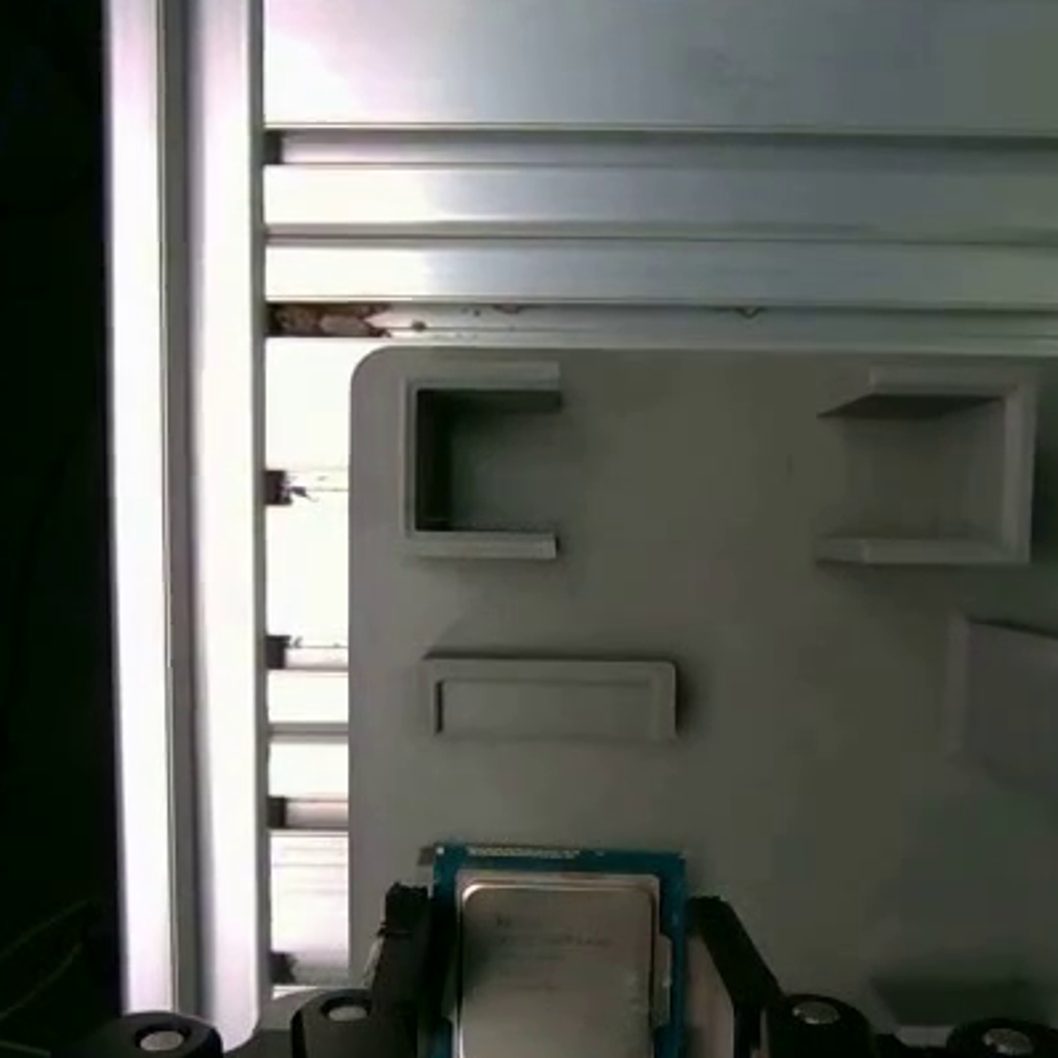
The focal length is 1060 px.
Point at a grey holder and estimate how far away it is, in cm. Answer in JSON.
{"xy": [934, 437], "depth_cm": 24.1}
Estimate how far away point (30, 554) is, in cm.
108.8
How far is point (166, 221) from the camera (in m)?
0.248
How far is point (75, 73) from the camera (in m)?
1.047
